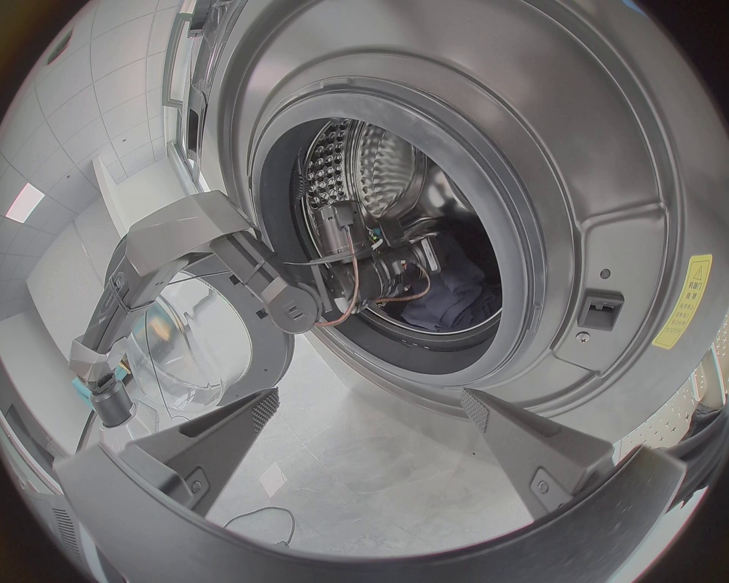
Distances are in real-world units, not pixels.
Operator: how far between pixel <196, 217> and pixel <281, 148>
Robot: 11.2cm
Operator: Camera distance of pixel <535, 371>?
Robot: 10.8cm
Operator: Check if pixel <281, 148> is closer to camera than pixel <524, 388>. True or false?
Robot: false
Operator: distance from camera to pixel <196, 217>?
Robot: 15.6cm
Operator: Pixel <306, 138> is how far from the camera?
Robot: 16.1cm
